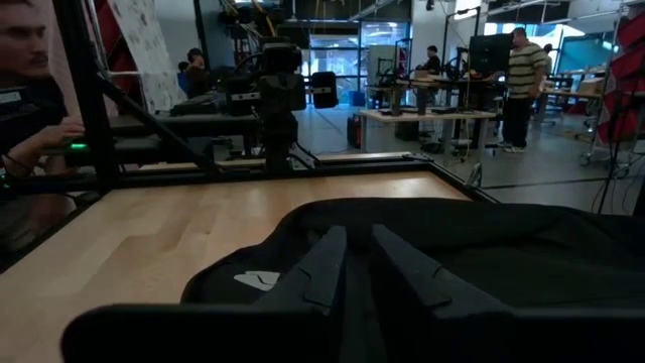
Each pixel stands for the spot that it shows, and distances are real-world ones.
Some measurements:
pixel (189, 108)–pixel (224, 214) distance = 77 cm.
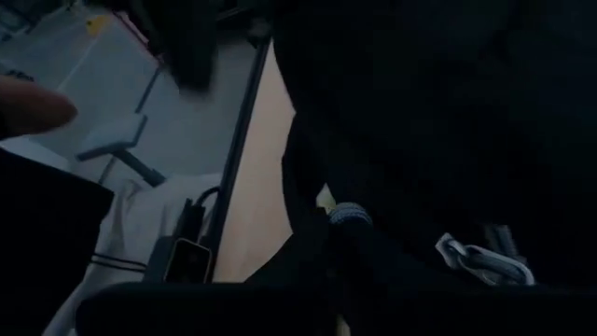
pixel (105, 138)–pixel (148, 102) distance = 178 cm.
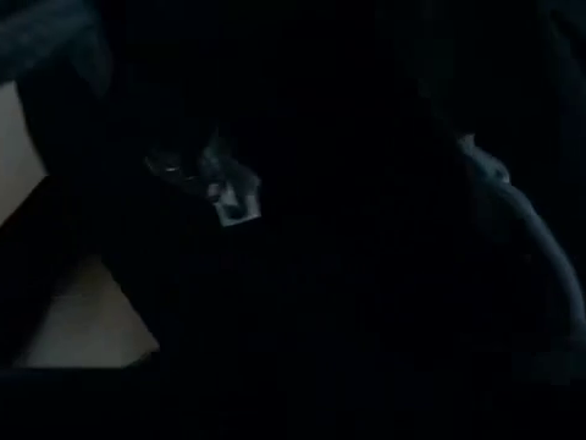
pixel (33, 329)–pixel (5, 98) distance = 10 cm.
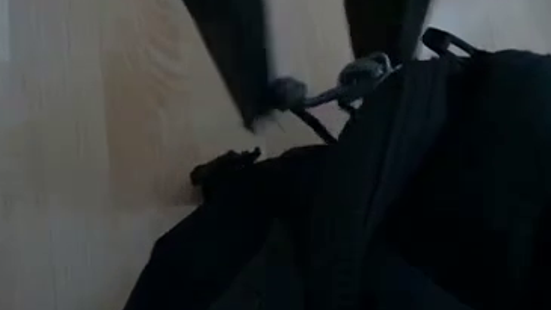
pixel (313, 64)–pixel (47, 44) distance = 16 cm.
